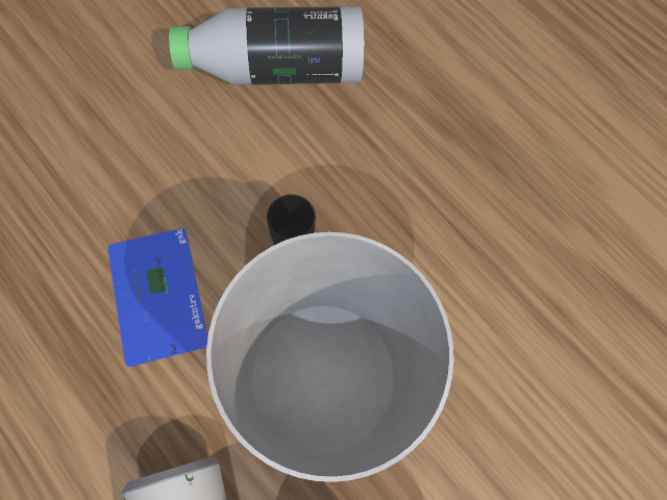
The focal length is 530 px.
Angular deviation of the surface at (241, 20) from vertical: 87°
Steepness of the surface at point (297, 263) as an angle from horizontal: 89°
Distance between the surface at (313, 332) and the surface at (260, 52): 0.197 m
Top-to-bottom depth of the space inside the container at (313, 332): 0.130 m
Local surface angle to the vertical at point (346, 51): 43°
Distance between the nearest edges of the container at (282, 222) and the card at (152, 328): 0.057 m
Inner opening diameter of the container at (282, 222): 0.028 m
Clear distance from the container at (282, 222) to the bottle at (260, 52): 0.102 m
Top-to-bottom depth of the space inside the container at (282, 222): 0.044 m
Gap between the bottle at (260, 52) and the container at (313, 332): 0.162 m
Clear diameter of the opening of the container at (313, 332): 0.099 m
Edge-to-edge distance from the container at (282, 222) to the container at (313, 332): 0.031 m
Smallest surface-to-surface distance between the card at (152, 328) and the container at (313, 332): 0.030 m
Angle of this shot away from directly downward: 18°
